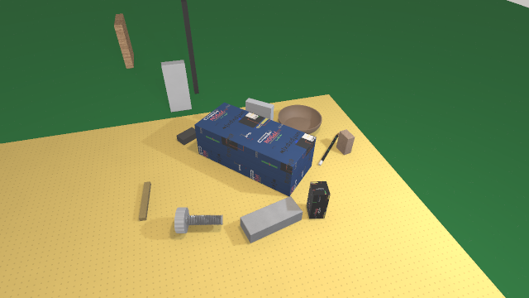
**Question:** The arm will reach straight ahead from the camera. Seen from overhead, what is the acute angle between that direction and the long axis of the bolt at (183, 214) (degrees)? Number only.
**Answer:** 87

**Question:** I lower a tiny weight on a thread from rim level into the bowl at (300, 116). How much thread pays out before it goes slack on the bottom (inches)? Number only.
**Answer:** 1.1

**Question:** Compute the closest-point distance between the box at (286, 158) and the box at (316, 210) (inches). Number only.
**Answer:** 1.6

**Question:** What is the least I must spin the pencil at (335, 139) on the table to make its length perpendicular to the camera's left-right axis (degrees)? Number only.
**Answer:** 28

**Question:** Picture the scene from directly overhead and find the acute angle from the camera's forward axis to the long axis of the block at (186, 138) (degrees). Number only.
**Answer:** 41

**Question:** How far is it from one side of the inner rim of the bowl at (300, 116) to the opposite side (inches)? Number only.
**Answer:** 4.4

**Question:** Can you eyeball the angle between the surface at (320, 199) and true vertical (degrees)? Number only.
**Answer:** 1

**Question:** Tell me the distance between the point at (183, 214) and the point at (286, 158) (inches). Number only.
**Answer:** 8.9

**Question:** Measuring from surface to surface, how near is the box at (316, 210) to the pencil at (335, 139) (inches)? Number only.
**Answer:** 4.6

